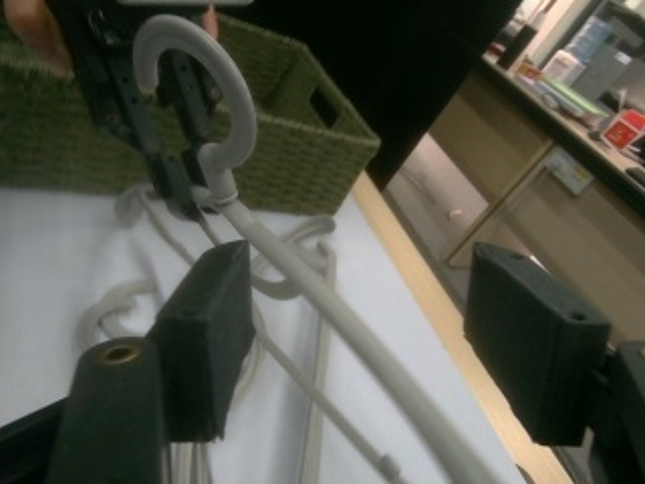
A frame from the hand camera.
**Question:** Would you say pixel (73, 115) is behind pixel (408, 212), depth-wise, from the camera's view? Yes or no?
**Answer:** No

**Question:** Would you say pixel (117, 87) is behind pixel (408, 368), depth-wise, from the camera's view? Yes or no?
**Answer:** No

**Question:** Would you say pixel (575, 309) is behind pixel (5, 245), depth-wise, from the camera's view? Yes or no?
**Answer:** No

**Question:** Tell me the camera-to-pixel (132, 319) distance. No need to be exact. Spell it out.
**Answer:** Thirty-four centimetres

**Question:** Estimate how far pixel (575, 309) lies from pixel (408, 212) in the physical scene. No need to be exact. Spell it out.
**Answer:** One hundred ninety-eight centimetres

